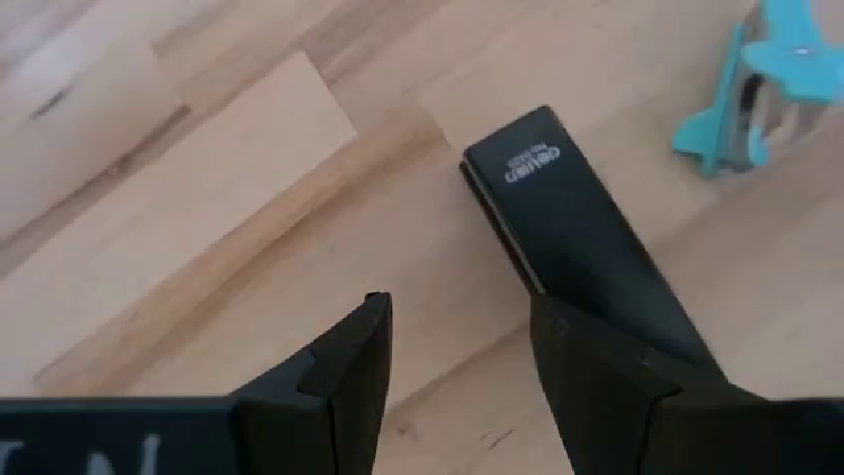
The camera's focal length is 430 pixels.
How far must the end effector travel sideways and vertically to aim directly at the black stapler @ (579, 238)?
Right 3.1 centimeters, up 1.8 centimeters.
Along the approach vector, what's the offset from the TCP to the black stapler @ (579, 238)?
1.0 centimeters.
